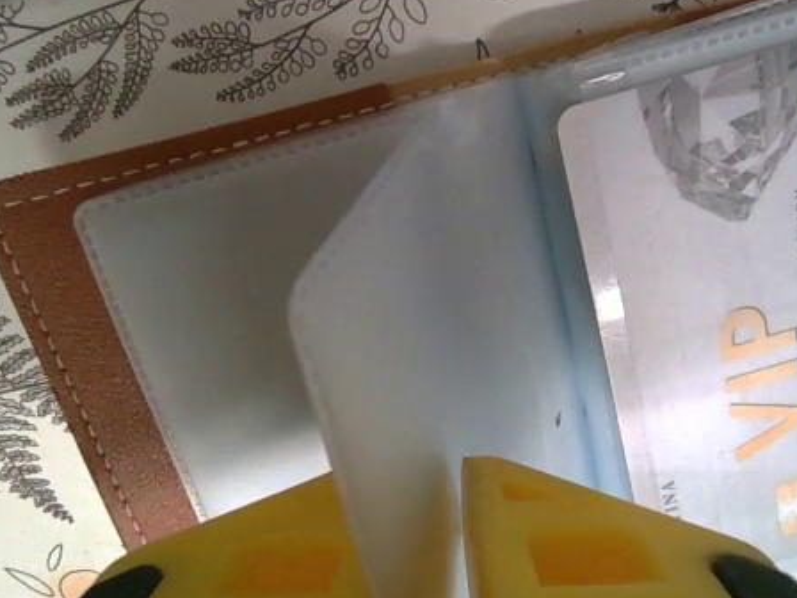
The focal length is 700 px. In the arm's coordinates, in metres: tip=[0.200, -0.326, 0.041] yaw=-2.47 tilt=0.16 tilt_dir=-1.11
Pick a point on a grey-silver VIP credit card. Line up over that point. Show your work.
Grey-silver VIP credit card: at (774, 339)
Where the gripper would land: (430, 383)
Gap right in the picture: about 0.052 m
Gap up in the picture: about 0.014 m
Picture right, in the arm's axes = (cos(yaw), sin(yaw)) = (cos(-2.47), sin(-2.47)) = (-0.783, -0.622)
Picture up, in the arm's axes = (-sin(yaw), cos(yaw)) = (0.622, -0.783)
Move = gap right * picture right + gap up * picture up = 0.052 * (-0.783, -0.622) + 0.014 * (0.622, -0.783) = (-0.032, -0.043) m
Target = tip + move = (0.200, -0.326) + (-0.032, -0.043) = (0.168, -0.369) m
Length of the move = sqrt((-0.032)^2 + (-0.043)^2) = 0.054 m
Already lined up (within 0.02 m)? 0.054 >= 0.02, so no
